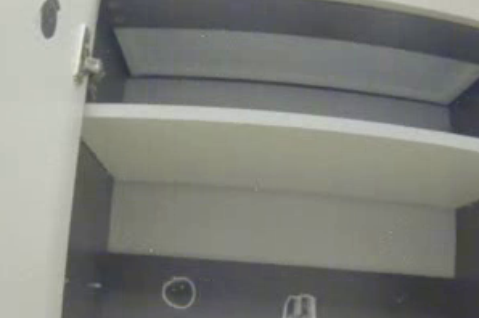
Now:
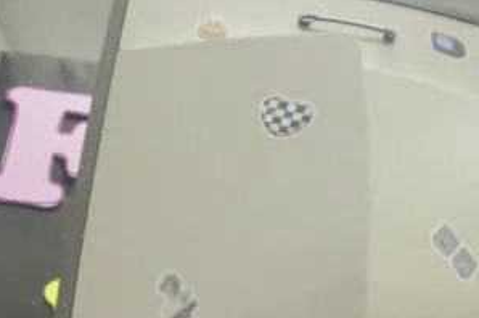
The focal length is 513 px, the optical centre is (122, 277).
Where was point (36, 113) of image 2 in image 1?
hidden
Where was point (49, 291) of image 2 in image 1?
hidden
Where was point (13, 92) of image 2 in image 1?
hidden
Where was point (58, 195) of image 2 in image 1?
hidden
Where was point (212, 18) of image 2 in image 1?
out of view
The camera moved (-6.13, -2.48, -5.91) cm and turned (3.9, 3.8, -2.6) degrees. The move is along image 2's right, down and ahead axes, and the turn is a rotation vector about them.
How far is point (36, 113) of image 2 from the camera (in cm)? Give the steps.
Match in image 1: hidden, so can't triangulate
Depth by eye ~ 115.4 cm
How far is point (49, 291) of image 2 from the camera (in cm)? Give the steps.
Match in image 1: hidden, so can't triangulate
Depth by eye ~ 105.8 cm
